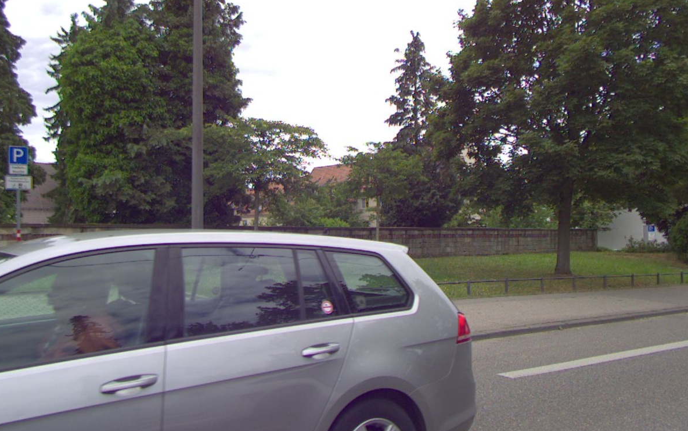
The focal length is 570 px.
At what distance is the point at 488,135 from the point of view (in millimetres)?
19520

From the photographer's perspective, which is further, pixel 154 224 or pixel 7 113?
pixel 7 113

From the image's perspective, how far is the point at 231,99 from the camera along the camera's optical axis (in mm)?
18447

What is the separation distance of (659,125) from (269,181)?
36.0 feet

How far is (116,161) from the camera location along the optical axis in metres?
16.7

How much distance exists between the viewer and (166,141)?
55.5ft

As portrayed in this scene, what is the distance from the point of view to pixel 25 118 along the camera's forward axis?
1275 inches

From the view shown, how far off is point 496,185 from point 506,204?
0.82 m

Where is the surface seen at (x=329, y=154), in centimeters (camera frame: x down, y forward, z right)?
(-171, 1670, -45)

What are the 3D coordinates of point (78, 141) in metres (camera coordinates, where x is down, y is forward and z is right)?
(-2.22, 16.96, -8.22)

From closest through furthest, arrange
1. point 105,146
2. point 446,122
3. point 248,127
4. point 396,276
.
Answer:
point 396,276 < point 248,127 < point 105,146 < point 446,122

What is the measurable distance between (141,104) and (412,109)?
1376 cm

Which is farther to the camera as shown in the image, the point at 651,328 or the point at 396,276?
the point at 651,328

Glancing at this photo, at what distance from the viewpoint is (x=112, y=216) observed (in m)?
17.1

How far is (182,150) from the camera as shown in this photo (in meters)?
17.7

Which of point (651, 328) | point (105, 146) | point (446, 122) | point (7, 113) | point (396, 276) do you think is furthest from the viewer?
point (7, 113)

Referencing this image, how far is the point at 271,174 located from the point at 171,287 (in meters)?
12.4

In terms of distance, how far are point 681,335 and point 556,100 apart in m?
7.85

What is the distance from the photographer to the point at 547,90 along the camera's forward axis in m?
15.4

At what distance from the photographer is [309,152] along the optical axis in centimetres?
1640

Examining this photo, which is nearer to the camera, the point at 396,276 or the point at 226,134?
the point at 396,276

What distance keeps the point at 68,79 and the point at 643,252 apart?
85.1 feet

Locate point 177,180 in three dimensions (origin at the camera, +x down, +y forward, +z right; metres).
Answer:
(-1.13, 18.85, -5.64)
